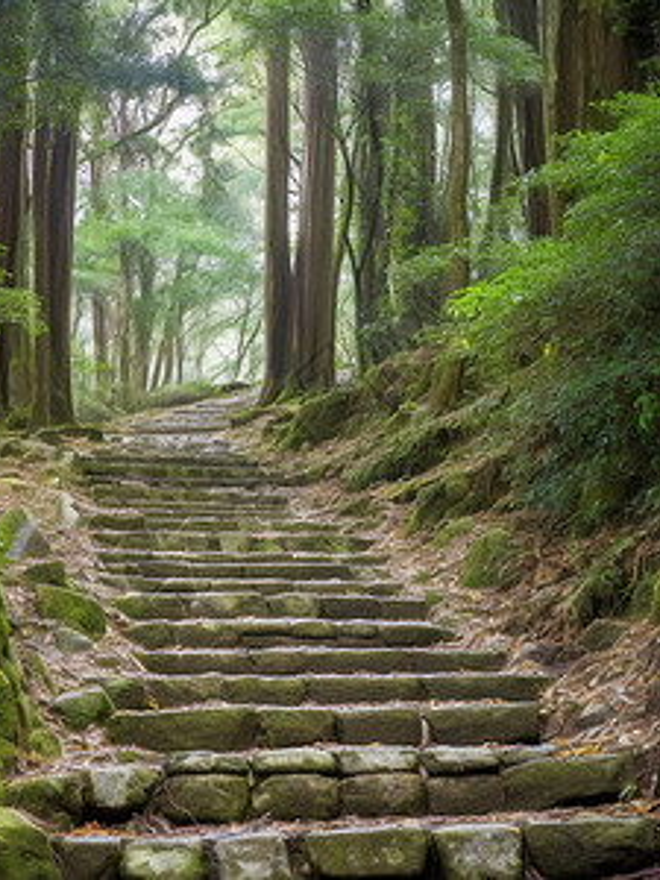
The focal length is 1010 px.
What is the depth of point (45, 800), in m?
4.090
